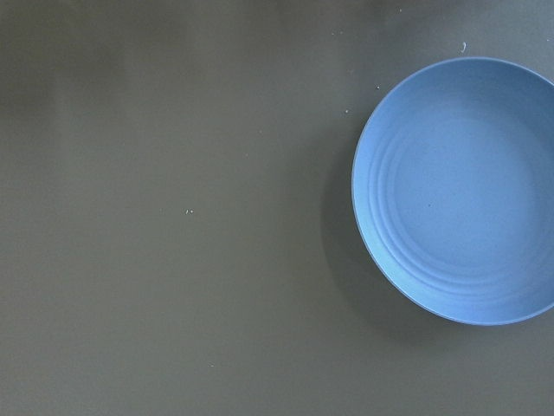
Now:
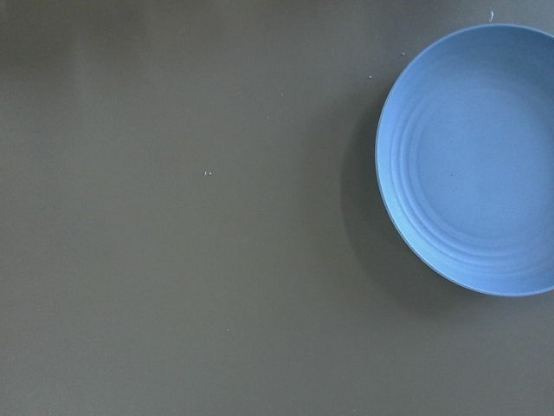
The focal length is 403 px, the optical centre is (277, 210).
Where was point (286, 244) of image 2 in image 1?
[268, 279]
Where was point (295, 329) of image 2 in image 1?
[279, 363]
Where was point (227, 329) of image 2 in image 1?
[211, 365]
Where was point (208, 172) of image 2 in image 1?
[189, 210]
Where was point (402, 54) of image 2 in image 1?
[378, 87]
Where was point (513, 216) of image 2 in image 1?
[493, 243]
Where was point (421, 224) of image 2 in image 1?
[401, 254]
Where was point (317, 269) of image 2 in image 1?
[299, 302]
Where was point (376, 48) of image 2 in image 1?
[351, 82]
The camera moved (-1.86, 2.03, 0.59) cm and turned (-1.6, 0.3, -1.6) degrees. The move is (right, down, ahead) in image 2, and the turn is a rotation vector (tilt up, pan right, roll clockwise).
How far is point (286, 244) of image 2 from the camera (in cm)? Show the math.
Same point in image 1: (268, 279)
Lens distortion: small
With the camera's turn undone = (268, 279) rotated by (1.6, -0.3, 1.6) degrees = (264, 267)
Parallax in y = 267 − 244 = 23 px
Pixels from centre = 267 − 210 = 57 px
Depth = (focal length × move down − pixels from centre × move ahead) / parallax = (403 × 2.03 − 57 × 0.59) / 23 = (818.09 − 33.63) / 23 = 784.46 / 23 = 34.1 cm
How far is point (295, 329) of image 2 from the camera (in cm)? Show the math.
Same point in image 1: (279, 363)
Lens distortion: small
With the camera's turn undone = (279, 363) rotated by (1.6, -0.3, 1.6) degrees = (273, 350)
Parallax in x = 273 − 295 = -22 px
Pixels from centre = 273 − 277 = -4 px
Depth = (focal length × move right − pixels from centre × move ahead) / parallax = (403 × (-1.86) − (-4) × 0.59) / (-22) = (-749.58 − (-2.36)) / (-22) = -747.22 / (-22) = 34.0 cm
